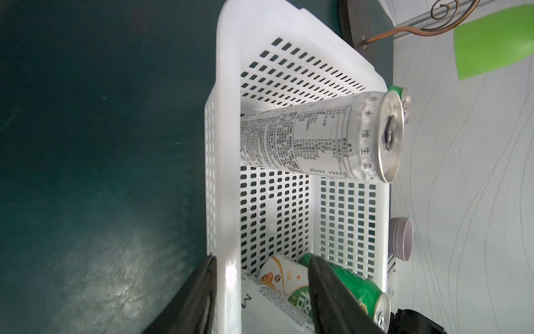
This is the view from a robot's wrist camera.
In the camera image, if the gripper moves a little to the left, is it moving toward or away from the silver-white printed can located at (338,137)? away from
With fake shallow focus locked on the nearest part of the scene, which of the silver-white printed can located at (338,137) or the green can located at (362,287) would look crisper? the silver-white printed can
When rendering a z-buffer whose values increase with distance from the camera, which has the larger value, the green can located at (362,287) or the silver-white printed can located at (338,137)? the green can
